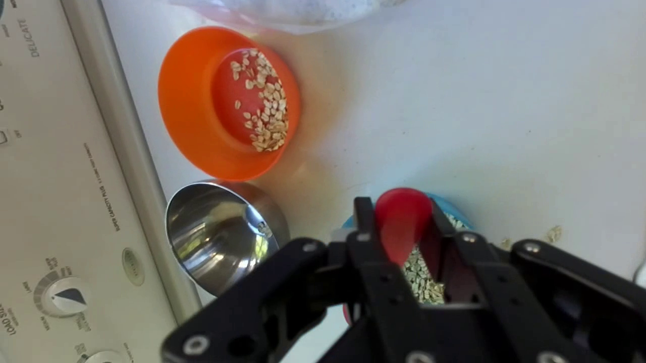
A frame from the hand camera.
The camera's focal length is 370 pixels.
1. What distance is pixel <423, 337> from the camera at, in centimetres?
~7.4 cm.
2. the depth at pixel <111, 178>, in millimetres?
~389 mm.
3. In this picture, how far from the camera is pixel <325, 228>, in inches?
~13.7 in.
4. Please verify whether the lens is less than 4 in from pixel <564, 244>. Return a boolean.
False
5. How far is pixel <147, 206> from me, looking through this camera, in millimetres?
~423 mm.
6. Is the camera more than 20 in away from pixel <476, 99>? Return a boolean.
False
